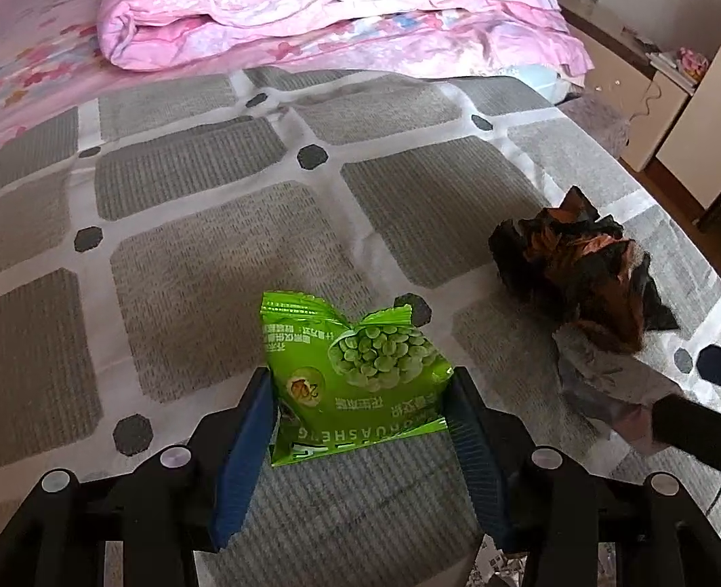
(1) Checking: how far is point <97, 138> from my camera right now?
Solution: approx. 0.237 m
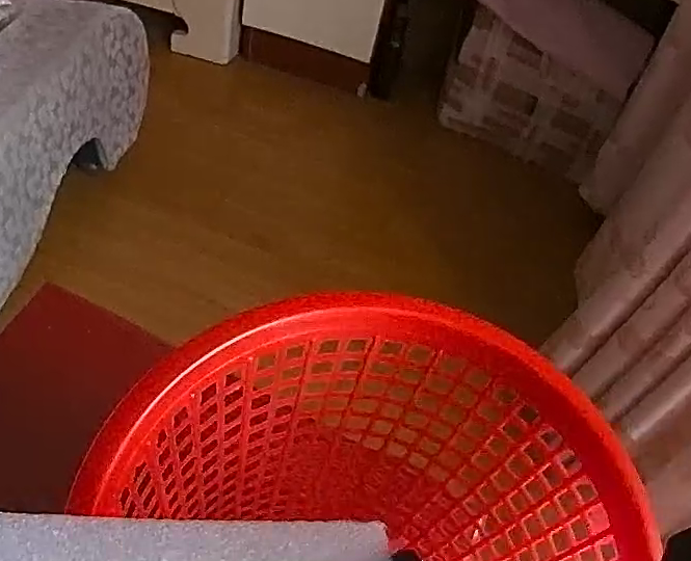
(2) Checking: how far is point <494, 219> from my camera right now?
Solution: approx. 1.179 m
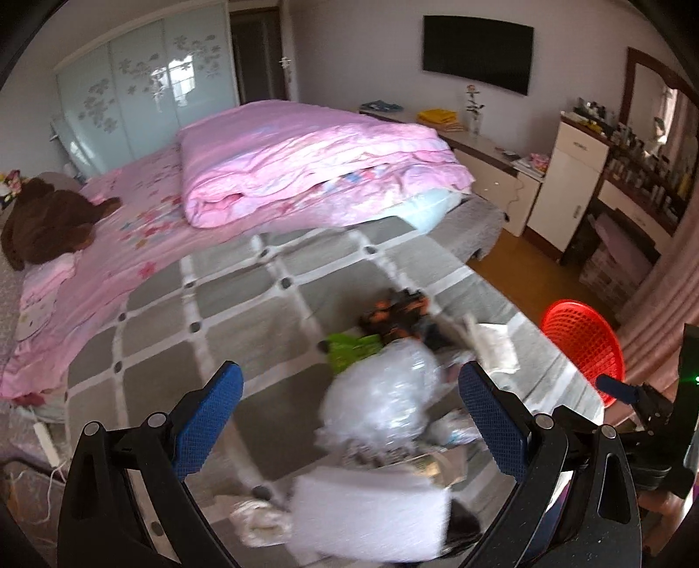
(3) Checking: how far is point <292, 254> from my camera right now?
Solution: approx. 0.369 m
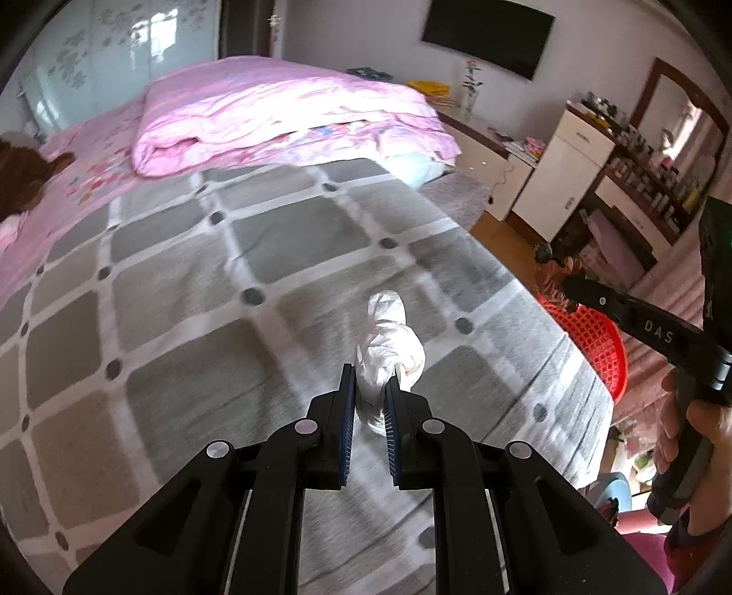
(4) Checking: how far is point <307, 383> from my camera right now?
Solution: approx. 0.168 m
